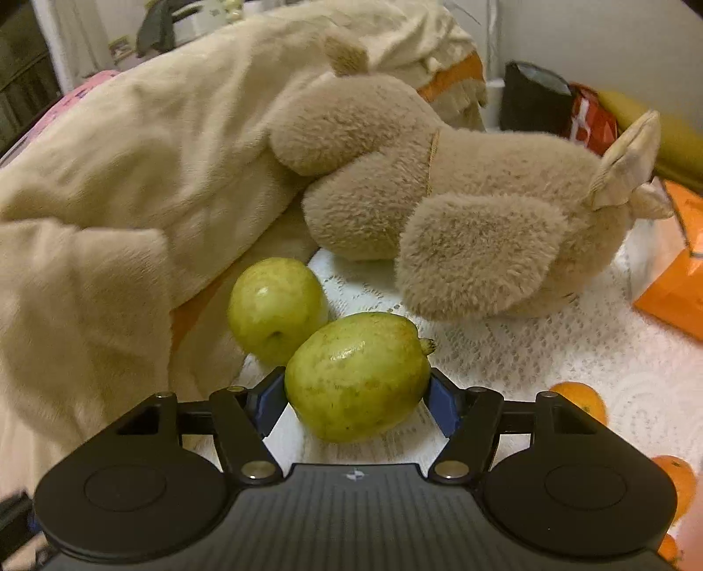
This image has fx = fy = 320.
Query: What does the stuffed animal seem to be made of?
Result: It seems to be made of soft, fuzzy fabric.
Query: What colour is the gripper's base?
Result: Black
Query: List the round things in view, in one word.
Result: Fruit
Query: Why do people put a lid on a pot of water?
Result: A lid keeps the heat in so the water boils faster.
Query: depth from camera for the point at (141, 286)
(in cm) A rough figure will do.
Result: Approximately 12 cm
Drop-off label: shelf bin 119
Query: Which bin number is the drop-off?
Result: Bin 119
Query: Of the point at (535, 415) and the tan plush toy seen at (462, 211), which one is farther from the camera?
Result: The tan plush toy seen at (462, 211)
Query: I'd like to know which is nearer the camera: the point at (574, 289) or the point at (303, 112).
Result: The point at (574, 289)
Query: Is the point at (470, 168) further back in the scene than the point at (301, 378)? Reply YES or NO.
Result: YES
